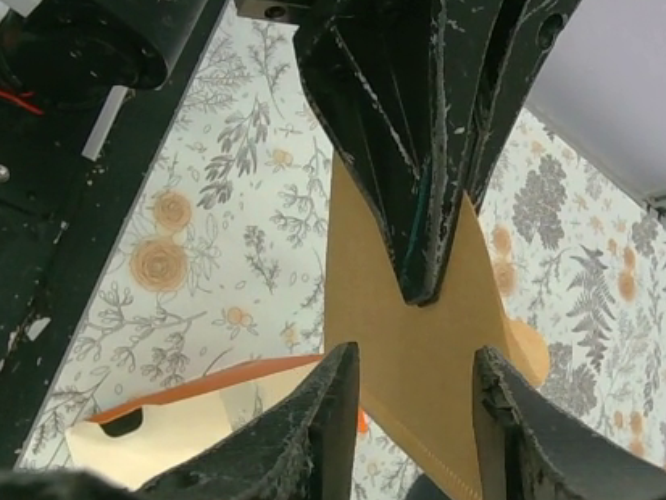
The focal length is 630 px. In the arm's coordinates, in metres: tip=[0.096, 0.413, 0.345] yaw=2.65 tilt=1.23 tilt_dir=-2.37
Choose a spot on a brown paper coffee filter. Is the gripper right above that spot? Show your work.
Brown paper coffee filter: pixel (416, 347)
Going straight down, the gripper lands at: (66, 408)
Offset right in the picture ≈ 0.031 m
Offset up in the picture ≈ 0.008 m
Picture right, in the arm's axes = (cos(yaw), sin(yaw)) = (cos(2.65), sin(2.65)) = (-0.882, 0.472)
Picture up, in the arm's axes = (-sin(yaw), cos(yaw)) = (-0.472, -0.882)
Move = offset right * picture right + offset up * picture up = 0.031 * (-0.882, 0.472) + 0.008 * (-0.472, -0.882) = (-0.031, 0.008) m
New position = tip + move = (0.096, 0.413) + (-0.031, 0.008) = (0.065, 0.421) m
Distance to move = sqrt((-0.031)^2 + 0.008^2) = 0.032 m
Lined up (within 0.02 m)? 0.032 >= 0.02, so no
